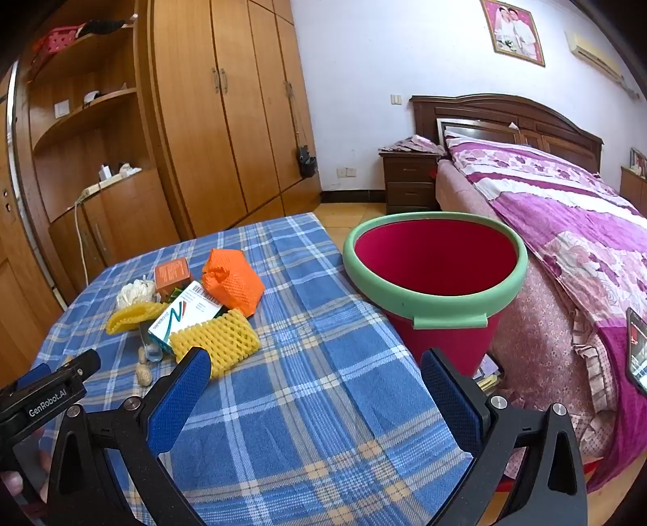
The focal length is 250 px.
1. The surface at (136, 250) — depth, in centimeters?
Approximately 77.5 centimeters.
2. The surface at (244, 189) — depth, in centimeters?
Approximately 123.8 centimeters.
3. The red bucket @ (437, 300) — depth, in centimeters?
Approximately 21.2 centimeters.
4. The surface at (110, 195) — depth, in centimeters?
Approximately 63.9 centimeters.
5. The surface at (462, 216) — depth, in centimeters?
Approximately 35.5 centimeters.
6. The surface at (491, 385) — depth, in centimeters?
Approximately 36.7 centimeters.
